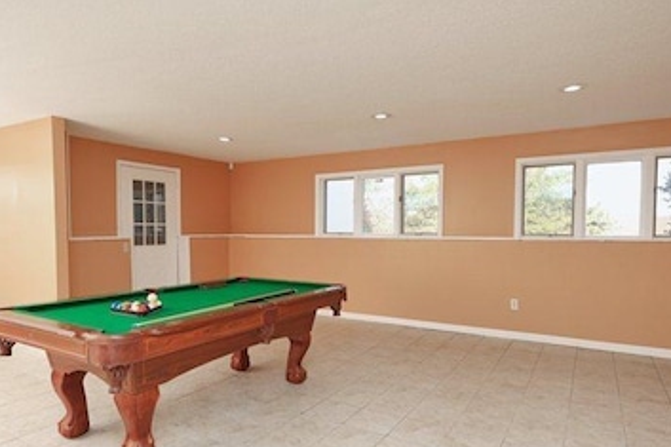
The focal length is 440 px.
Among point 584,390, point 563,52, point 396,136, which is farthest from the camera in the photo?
point 396,136

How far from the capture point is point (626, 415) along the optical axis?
2.93 meters

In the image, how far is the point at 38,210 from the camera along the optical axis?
424 cm

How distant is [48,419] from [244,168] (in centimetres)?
496

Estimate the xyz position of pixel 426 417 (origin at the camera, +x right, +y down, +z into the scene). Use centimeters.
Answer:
(59, 129, 283)

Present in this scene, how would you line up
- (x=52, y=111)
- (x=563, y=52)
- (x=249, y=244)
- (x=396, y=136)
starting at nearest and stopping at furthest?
(x=563, y=52)
(x=52, y=111)
(x=396, y=136)
(x=249, y=244)

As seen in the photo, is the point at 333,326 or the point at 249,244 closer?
the point at 333,326

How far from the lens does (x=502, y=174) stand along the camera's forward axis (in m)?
5.17

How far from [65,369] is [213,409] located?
3.23 feet

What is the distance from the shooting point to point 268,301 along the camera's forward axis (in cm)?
292

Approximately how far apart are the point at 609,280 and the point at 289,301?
11.3 feet

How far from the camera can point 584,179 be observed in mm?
4792

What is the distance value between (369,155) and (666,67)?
3.41 metres

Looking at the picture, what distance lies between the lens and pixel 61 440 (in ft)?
7.82

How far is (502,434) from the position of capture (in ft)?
8.59

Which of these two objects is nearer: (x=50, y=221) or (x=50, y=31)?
(x=50, y=31)

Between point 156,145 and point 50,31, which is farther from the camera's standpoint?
point 156,145

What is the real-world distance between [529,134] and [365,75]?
2.63 metres

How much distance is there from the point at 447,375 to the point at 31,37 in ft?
12.3

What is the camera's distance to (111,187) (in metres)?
5.38

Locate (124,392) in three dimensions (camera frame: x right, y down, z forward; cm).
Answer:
(-106, 85, 208)

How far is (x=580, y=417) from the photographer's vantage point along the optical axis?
9.47 ft

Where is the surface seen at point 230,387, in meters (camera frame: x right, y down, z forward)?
(-0.83, 1.29, 3.30)
